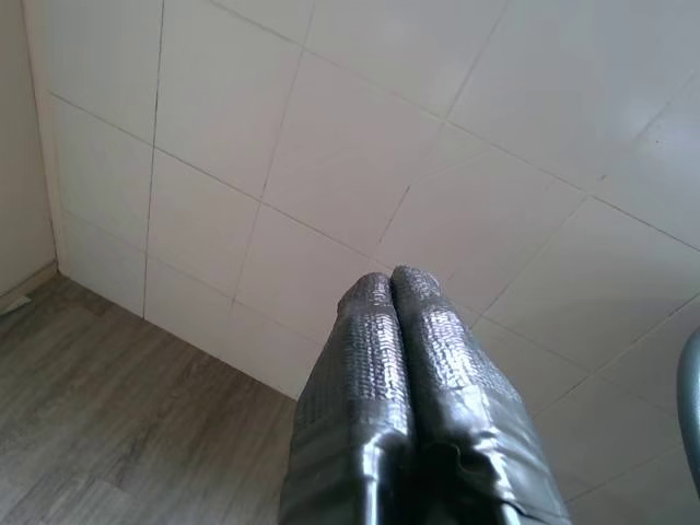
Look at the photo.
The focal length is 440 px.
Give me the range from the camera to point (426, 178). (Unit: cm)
60 cm
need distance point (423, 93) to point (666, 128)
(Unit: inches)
10 in
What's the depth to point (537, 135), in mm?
522 mm
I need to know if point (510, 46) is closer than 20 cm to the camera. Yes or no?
no
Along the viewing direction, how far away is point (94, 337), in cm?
94 cm
